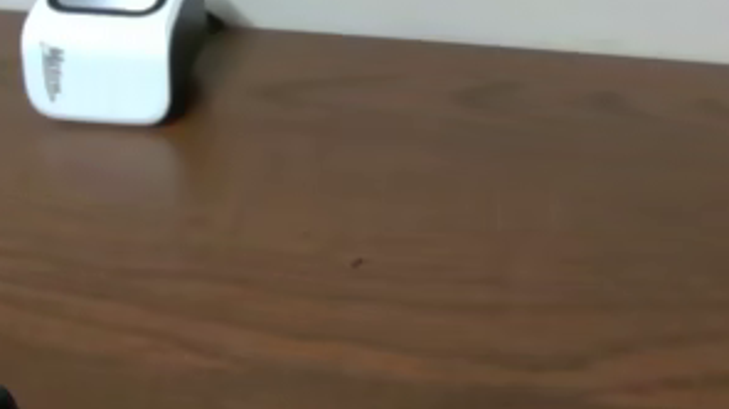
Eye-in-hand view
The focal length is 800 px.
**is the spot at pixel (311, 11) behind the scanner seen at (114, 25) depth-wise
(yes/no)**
Yes.

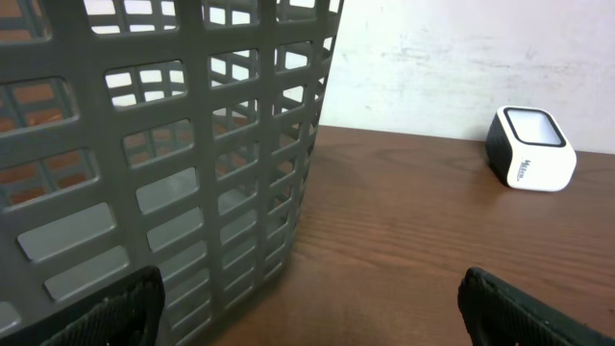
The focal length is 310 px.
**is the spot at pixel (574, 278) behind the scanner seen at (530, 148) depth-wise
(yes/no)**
No.

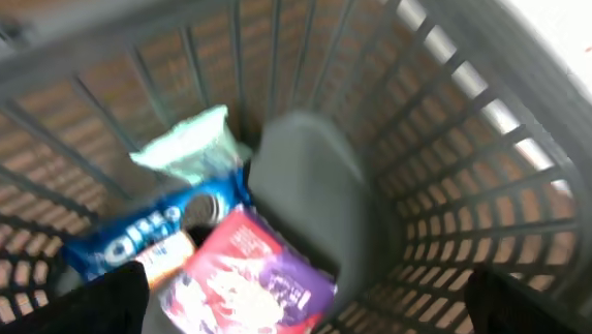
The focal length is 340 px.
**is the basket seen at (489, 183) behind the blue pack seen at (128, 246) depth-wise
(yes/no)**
No.

